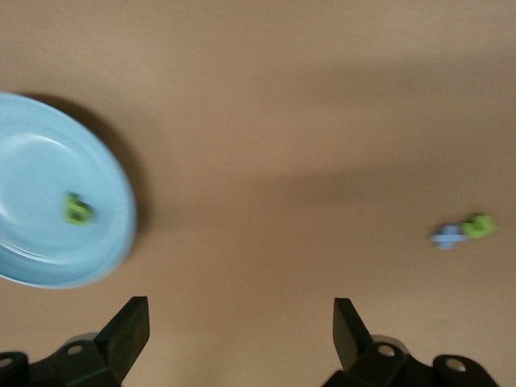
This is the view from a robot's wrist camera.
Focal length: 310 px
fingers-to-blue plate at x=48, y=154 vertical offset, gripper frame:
Up by 3.6 in
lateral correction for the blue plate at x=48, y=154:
Left
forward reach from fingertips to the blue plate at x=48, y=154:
5.7 in
